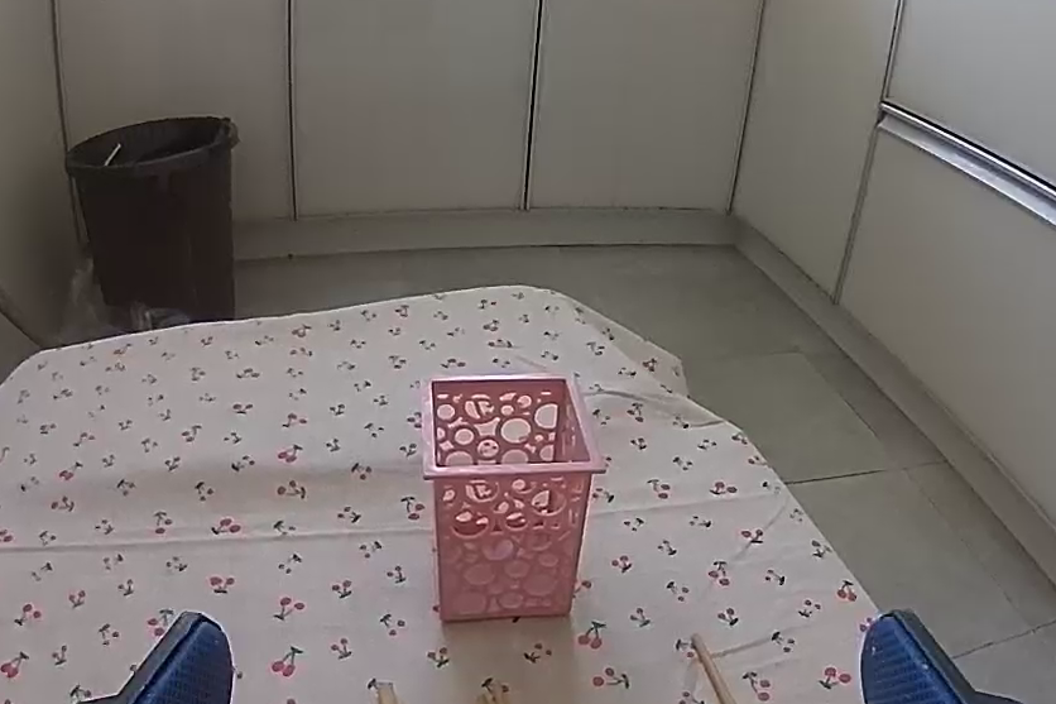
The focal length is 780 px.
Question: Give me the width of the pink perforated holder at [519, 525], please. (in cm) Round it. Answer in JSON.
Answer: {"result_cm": 7}

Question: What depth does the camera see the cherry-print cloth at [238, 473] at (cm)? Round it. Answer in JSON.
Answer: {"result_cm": 45}

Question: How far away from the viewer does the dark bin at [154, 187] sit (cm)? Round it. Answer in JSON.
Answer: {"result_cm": 89}

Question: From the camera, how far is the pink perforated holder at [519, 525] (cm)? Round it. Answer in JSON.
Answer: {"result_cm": 35}

